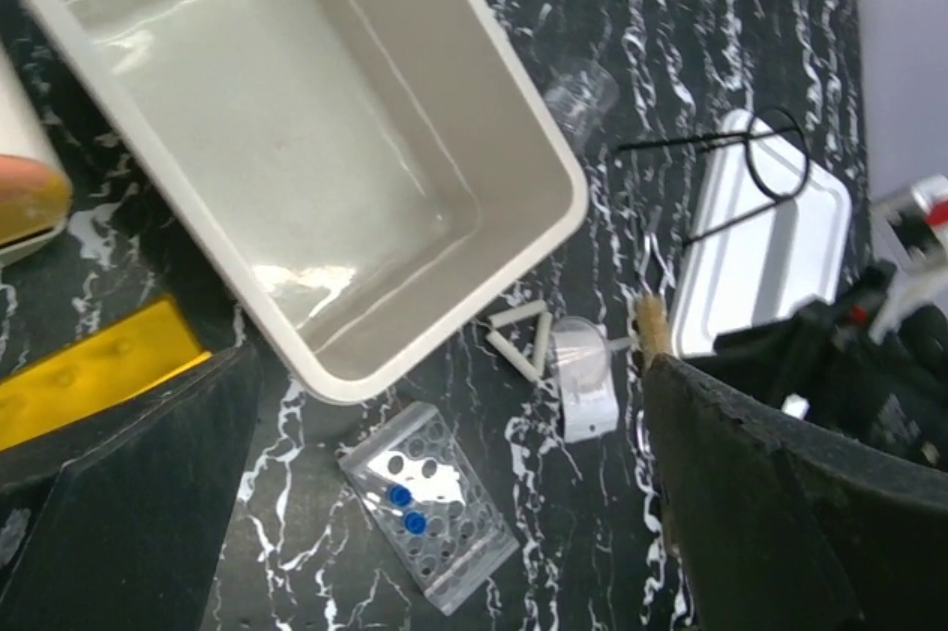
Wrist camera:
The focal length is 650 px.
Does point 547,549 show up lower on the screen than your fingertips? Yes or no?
Yes.
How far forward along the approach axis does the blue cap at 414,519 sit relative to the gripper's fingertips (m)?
0.062
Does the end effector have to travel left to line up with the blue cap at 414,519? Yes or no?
Yes.
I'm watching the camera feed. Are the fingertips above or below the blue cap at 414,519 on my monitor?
Above.
